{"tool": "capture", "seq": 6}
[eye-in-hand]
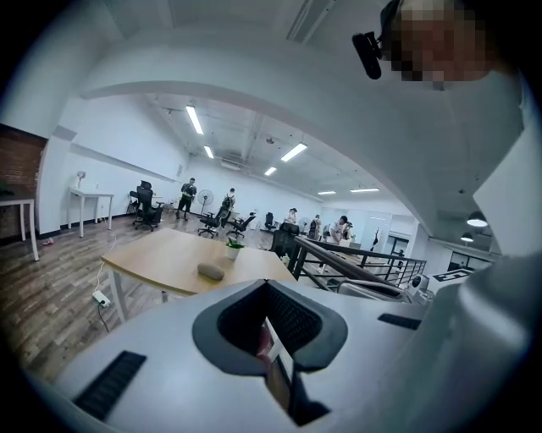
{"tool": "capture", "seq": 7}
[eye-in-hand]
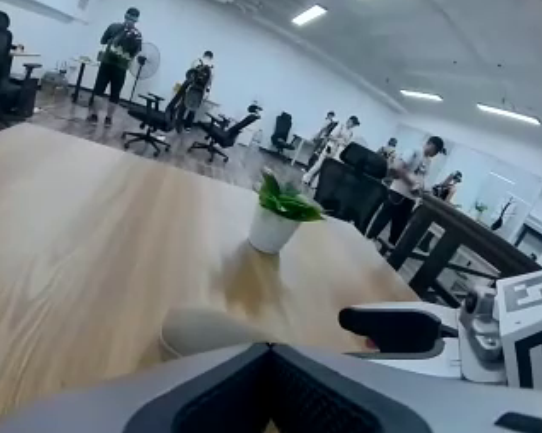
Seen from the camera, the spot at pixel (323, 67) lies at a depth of 17.9 feet.
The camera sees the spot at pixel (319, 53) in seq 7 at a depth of 16.8 feet.
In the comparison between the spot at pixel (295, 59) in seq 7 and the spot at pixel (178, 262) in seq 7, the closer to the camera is the spot at pixel (178, 262) in seq 7.
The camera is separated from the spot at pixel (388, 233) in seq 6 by 12.1 feet.
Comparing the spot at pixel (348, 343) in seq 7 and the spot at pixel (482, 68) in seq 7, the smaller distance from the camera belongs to the spot at pixel (348, 343) in seq 7.
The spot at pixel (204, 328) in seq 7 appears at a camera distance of 0.8 feet.
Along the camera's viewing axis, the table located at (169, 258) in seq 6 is 2.1 feet out.
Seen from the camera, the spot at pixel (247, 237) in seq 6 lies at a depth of 15.8 feet.
